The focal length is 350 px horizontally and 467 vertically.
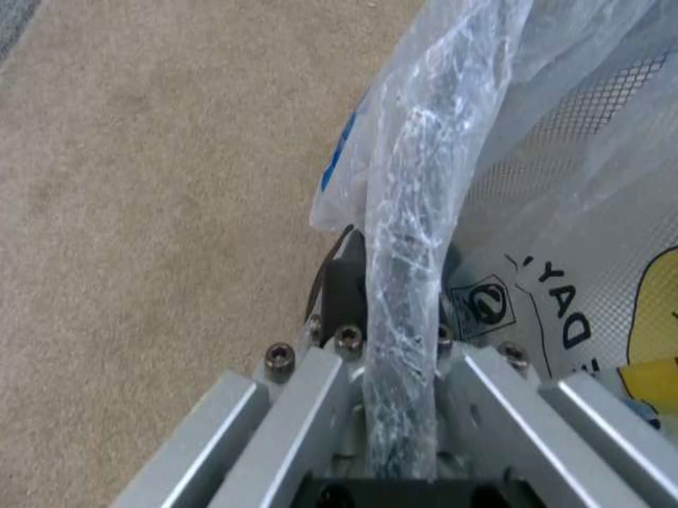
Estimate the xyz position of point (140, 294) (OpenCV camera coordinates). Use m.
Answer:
(-0.230, 0.035, 0.394)

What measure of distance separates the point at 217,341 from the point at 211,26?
13.33 inches

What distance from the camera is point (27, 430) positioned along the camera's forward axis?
0.356m

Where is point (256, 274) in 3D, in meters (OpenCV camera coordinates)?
(-0.096, 0.017, 0.405)

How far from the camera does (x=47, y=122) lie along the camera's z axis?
0.444m

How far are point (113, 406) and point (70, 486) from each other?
0.217 feet

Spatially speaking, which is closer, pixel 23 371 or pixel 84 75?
pixel 23 371

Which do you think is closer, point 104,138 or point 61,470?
point 61,470

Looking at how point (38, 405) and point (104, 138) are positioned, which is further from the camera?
point (104, 138)

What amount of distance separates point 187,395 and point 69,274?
182 mm

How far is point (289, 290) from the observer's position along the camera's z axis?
40.2 cm

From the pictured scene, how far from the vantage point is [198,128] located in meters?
0.448

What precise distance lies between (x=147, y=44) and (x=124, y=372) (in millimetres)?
338

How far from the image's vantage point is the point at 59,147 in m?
0.435

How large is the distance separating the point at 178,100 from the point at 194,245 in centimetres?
16.1

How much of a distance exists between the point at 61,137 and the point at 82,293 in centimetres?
16.7

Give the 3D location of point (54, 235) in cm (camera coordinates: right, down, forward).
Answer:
(-34.2, -1.7, 40.7)

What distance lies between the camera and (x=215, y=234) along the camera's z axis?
41.5 cm

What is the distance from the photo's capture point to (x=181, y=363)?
1.239 ft

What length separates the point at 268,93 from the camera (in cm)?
46.5

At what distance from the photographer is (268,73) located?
0.472m
